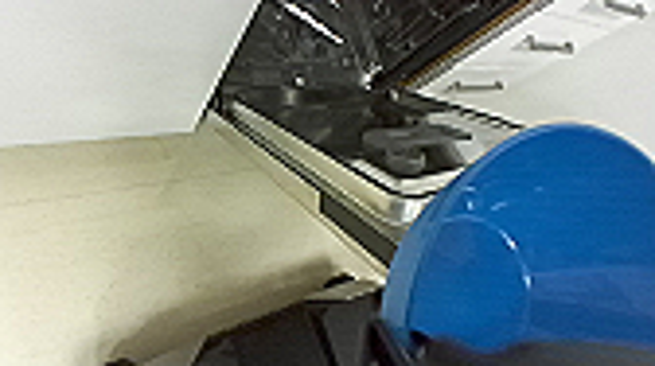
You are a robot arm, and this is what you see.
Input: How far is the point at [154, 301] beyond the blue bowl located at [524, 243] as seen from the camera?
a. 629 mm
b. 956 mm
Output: a. 629 mm
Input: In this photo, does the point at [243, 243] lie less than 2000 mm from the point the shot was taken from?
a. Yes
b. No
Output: a. Yes
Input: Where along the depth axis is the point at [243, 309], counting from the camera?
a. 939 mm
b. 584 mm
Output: a. 939 mm
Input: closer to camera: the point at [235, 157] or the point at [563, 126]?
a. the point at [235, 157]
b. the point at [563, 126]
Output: b. the point at [563, 126]
